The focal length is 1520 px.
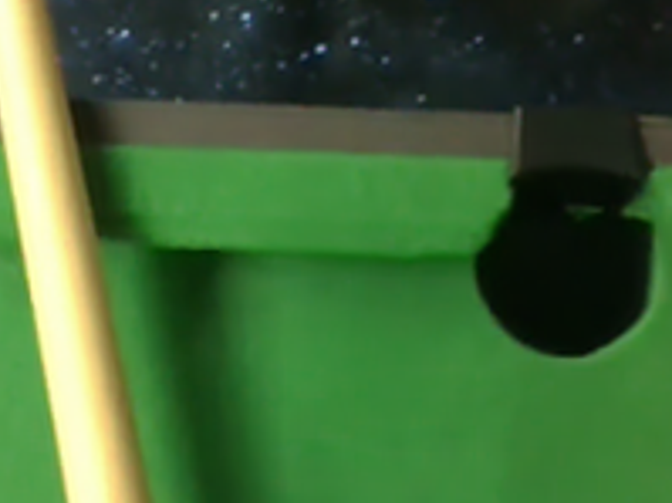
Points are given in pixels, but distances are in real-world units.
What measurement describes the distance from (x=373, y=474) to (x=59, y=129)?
0.09 meters

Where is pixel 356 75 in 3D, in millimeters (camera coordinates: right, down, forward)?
(5, -41, 356)

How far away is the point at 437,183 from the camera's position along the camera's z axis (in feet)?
0.93

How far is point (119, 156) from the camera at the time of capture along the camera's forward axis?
279 millimetres

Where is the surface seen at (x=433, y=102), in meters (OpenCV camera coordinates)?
(0.023, -0.035, 0.356)

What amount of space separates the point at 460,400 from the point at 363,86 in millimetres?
91

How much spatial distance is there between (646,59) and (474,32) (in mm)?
40

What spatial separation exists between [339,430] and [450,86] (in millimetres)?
98

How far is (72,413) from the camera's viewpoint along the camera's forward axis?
0.27 meters

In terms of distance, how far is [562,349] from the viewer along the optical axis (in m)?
0.30

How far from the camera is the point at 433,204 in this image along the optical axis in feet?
0.93

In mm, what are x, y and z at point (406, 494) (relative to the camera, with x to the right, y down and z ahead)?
(13, 46, 295)

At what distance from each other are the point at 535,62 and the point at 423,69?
0.03 meters

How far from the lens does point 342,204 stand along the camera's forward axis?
0.28m

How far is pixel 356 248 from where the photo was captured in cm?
28.4

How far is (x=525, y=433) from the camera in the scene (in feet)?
0.97

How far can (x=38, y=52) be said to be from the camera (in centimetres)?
27.5
